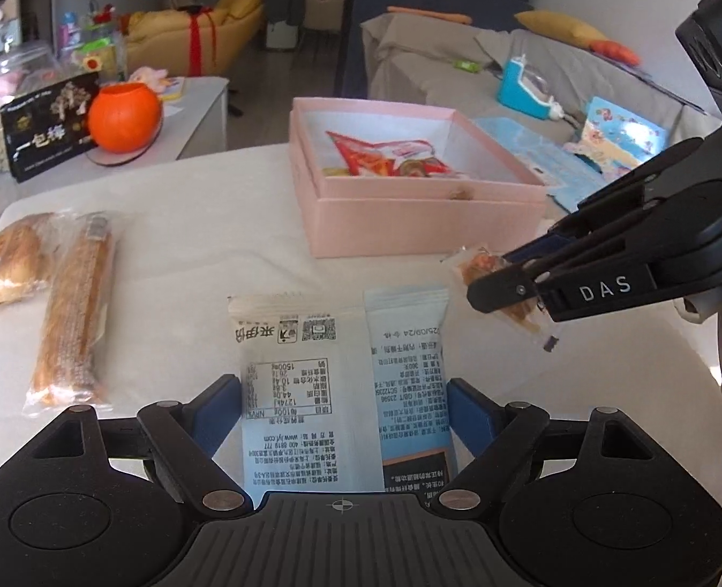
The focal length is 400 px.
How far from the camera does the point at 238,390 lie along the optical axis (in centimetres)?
13.0

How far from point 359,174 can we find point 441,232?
88 millimetres

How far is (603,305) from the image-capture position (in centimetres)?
10.3

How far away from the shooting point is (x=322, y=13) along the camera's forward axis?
2509 mm

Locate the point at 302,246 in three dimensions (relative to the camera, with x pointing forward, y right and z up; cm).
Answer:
(30.3, -4.5, 3.6)

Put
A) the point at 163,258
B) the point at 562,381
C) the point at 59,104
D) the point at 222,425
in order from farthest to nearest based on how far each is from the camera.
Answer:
the point at 59,104 > the point at 163,258 > the point at 562,381 > the point at 222,425

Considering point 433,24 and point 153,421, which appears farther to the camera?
point 433,24

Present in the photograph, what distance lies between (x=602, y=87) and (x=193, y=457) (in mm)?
1553

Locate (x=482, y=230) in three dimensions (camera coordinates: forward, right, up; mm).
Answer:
(311, 98, 51)

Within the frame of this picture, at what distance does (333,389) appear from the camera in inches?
5.27

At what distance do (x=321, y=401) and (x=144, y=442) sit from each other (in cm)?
6.4

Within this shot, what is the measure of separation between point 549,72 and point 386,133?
4.531 ft

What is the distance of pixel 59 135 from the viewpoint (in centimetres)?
57.1

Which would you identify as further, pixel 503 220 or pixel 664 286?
pixel 503 220

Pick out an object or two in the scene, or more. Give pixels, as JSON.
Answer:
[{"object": "packet", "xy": [481, 266]}]

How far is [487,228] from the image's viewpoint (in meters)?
0.31

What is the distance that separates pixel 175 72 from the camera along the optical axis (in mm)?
1542

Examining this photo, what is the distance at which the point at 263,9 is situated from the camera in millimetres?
1559
